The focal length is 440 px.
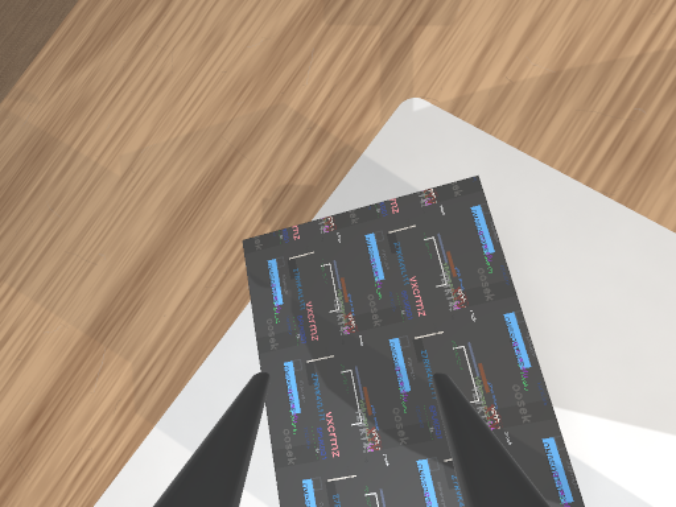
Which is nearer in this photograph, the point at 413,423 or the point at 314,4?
the point at 413,423

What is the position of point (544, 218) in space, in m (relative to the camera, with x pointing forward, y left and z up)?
(0.333, -0.158, 0.027)

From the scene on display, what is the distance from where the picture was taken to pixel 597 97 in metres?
0.346

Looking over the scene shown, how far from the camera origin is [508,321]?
0.235 meters

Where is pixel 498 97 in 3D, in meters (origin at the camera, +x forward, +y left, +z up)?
(0.365, -0.134, 0.131)

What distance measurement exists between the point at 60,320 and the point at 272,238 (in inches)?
10.51

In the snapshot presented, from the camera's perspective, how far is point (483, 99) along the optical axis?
1.206 feet

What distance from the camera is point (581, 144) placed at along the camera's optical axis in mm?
340

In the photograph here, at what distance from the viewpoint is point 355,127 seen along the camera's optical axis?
15.31 inches

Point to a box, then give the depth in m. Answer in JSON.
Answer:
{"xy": [383, 345], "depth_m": 0.246}

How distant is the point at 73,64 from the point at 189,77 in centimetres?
15.4

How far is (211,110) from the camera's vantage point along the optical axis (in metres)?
0.429

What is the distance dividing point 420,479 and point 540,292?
16.8 centimetres

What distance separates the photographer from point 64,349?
0.402 m

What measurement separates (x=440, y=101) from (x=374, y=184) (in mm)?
93

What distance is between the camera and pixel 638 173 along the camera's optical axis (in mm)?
326

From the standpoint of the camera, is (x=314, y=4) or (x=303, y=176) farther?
(x=314, y=4)
